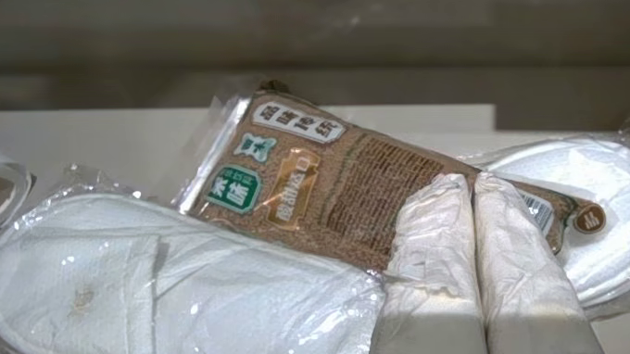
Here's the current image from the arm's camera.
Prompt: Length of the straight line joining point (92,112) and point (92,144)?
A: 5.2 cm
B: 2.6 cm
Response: B

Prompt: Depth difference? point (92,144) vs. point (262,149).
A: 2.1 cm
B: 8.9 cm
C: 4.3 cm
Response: B

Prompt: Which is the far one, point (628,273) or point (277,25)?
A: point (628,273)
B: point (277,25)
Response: B

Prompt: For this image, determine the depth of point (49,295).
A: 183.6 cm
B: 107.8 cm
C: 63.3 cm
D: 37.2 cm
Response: D

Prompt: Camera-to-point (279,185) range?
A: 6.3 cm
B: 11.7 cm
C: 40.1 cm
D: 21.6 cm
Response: C

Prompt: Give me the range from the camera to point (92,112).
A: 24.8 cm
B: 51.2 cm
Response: B

